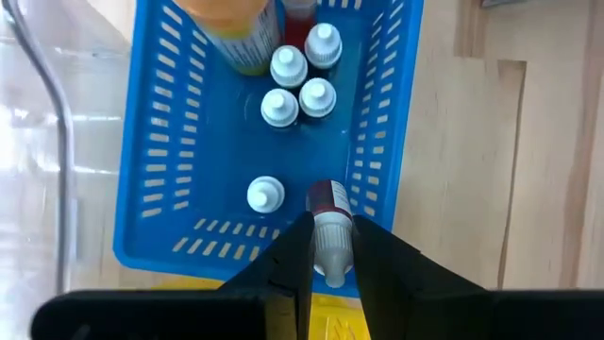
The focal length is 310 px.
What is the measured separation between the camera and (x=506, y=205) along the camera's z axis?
0.18 meters

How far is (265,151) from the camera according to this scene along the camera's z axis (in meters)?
0.18

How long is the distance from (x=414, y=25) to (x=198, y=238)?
0.14 meters

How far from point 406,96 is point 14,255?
0.795 ft

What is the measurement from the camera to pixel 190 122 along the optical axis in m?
0.16

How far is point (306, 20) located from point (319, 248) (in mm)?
102

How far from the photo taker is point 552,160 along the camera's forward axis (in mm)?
178

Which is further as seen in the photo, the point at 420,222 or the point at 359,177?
the point at 420,222

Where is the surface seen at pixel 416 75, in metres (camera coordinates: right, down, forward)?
(0.065, -0.057, 0.177)

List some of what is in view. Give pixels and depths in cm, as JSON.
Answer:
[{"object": "blue basket", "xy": [161, 142], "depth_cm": 14.2}, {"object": "small bottle", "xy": [329, 219], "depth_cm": 10.6}]

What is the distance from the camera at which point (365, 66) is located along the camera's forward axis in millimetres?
169

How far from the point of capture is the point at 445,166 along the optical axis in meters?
0.18

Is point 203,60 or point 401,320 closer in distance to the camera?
point 401,320

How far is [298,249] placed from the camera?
77 mm

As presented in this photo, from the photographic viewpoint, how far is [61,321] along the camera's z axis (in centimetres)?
3.6

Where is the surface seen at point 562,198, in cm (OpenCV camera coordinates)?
(15.3, 1.5, 17.9)

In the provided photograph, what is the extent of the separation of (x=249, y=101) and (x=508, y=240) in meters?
0.17

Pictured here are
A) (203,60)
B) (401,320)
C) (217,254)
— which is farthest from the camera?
(203,60)
